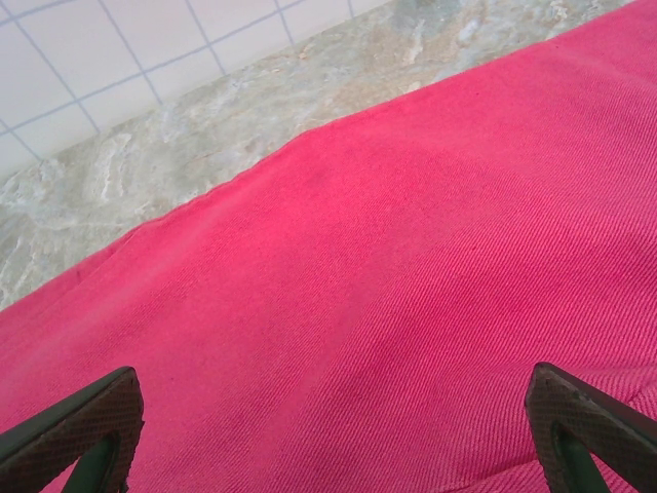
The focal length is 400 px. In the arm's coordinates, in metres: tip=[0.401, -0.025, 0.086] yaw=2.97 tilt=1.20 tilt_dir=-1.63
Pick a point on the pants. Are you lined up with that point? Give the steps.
Pants: pixel (391, 308)
Spot straight below the gripper: (385, 461)
Gap right in the image ≈ 0.009 m
Gap up in the image ≈ 0.060 m
Image right, in the arm's axes = (cos(yaw), sin(yaw)) = (cos(2.97), sin(2.97)) = (-0.985, 0.171)
Image up, in the arm's axes = (-sin(yaw), cos(yaw)) = (-0.171, -0.985)
Move = gap right × image right + gap up × image up = 0.009 × (-0.985, 0.171) + 0.060 × (-0.171, -0.985) = (-0.019, -0.058) m
Goal = tip + move = (0.401, -0.025) + (-0.019, -0.058) = (0.382, -0.083) m
Distance to move = √((-0.019)² + (-0.058)²) = 0.061 m
Lined up (within 0.02 m)? 0.061 ≥ 0.02, so no
